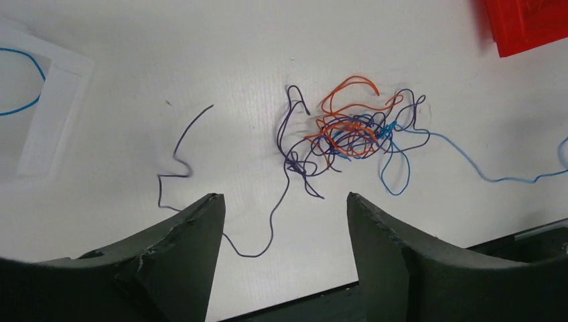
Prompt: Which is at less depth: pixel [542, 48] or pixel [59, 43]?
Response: pixel [59, 43]

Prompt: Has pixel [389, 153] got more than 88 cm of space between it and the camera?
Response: no

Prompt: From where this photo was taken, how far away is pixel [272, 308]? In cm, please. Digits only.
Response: 38.5

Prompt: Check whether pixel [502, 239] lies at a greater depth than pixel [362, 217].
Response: yes

